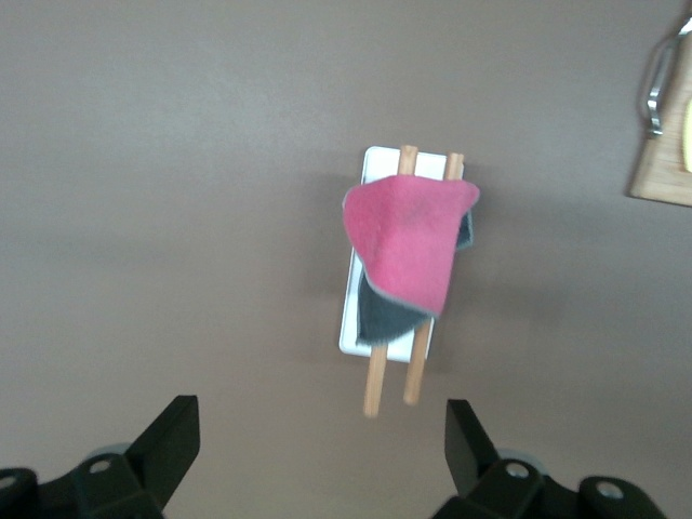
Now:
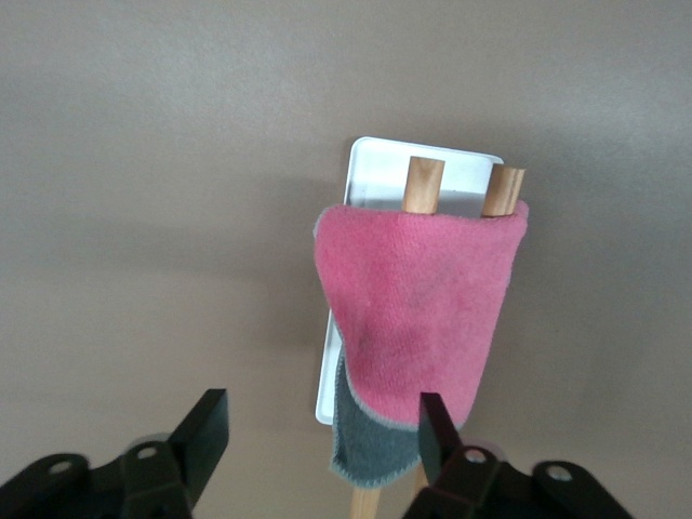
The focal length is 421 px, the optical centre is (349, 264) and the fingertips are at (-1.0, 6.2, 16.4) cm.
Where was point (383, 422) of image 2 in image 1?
[388, 298]
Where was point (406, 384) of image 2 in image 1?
[401, 272]
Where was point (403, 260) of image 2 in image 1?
[398, 199]
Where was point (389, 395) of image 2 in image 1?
[391, 279]
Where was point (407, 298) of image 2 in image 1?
[400, 220]
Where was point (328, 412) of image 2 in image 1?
[347, 344]
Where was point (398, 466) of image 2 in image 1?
[397, 331]
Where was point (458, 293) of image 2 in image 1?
[429, 221]
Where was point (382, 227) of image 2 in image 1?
[386, 184]
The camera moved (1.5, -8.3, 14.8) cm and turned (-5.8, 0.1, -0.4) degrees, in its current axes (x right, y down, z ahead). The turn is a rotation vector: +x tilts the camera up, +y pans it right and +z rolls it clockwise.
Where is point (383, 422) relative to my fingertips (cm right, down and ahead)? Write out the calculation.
In image 1: (388, 298)
Lens distortion: small
With the camera's turn undone = (388, 298) rotated by (5.8, -0.1, 0.4) degrees = (387, 256)
Disparity in y = 256 − 422 = -166 px
Pixels from centre = 256 − 264 = -8 px
Depth = (focal length × move down − pixels from centre × move ahead) ÷ disparity = (421 × (-8.3) − (-8) × 14.8) ÷ (-166) = (-3494.3 − (-118.4)) ÷ (-166) = -3375.9 ÷ (-166) = 20.3 cm
Right of the camera = (x − centre x) × depth ÷ focal length = (383 − 349) × 20.3 ÷ 421 = 1.6 cm
Down from the camera = (y − centre y) × depth ÷ focal length = (422 − 264) × 20.3 ÷ 421 = 7.6 cm
From the fingertips = (right, down, depth) − fingertips = (1.6, 7.6, 20.3) − (-1.0, 6.2, 16.4) = (2.6, 1.4, 3.9) cm
Would the fingertips close on that exact spot? no
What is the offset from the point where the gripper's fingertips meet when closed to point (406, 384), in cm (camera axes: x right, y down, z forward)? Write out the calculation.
In image 1: (401, 272)
Lens distortion: small
With the camera's turn undone = (401, 272) rotated by (5.8, -0.1, 0.4) degrees = (401, 230)
Disparity in y = 230 − 384 = -154 px
Pixels from centre = 230 − 264 = -34 px
Depth = (focal length × move down − pixels from centre × move ahead) ÷ disparity = (421 × (-8.3) − (-34) × 14.8) ÷ (-154) = (-3494.3 − (-503.2)) ÷ (-154) = -2991.1 ÷ (-154) = 19.4 cm
Right of the camera = (x − centre x) × depth ÷ focal length = (406 − 349) × 19.4 ÷ 421 = 2.6 cm
Down from the camera = (y − centre y) × depth ÷ focal length = (384 − 264) × 19.4 ÷ 421 = 5.5 cm
From the fingertips = (right, down, depth) − fingertips = (2.6, 5.5, 19.4) − (-1.0, 6.2, 16.4) = (3.6, -0.7, 3.0) cm
Would the fingertips close on that exact spot? no
